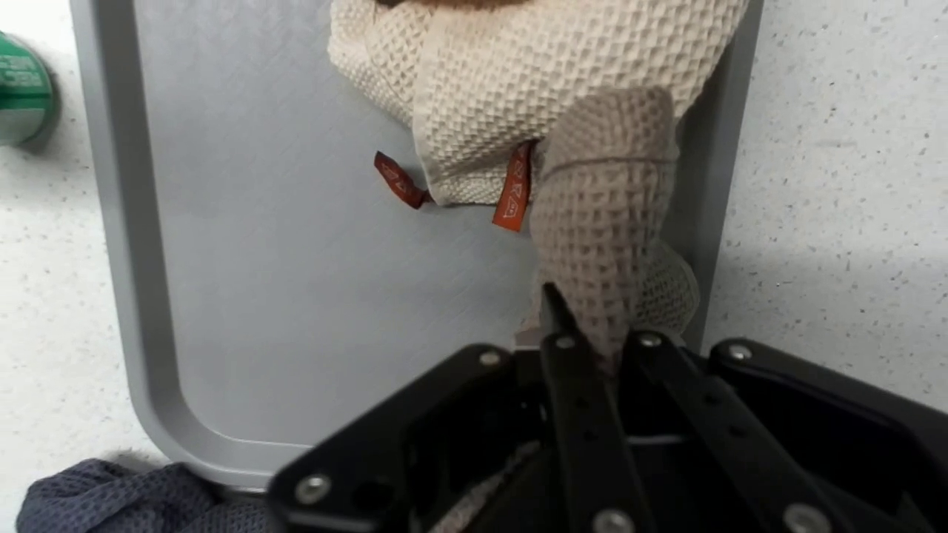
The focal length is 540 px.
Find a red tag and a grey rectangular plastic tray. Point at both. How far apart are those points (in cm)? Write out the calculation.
Red tag: pixel (412, 195), depth ~ 26.9 cm
Grey rectangular plastic tray: pixel (304, 289), depth ~ 29.4 cm
Offset in the image plane ~ 7.9 cm
Depth offset = 29.4 - 26.9 = 2.5 cm
Straight-line distance = sqrt(offset in the image plane**2 + depth offset**2) = sqrt(7.9**2 + 2.5**2) = 8.3 cm
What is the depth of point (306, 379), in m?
0.31
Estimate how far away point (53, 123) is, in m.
0.28
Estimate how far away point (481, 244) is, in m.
0.28
